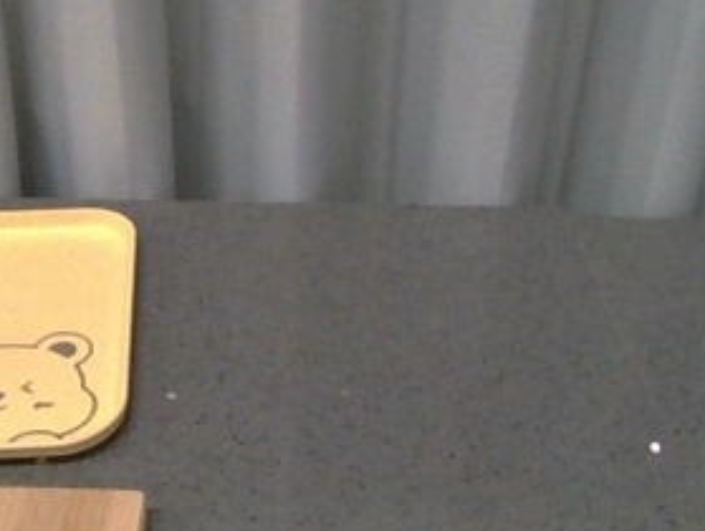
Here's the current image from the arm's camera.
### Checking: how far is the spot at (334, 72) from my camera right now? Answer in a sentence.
In this image, the depth of the spot at (334, 72) is roughly 69.2 cm.

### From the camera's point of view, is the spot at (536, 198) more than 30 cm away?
Yes

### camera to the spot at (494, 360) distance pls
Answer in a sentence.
The spot at (494, 360) lies at roughly 56.4 cm from the camera.

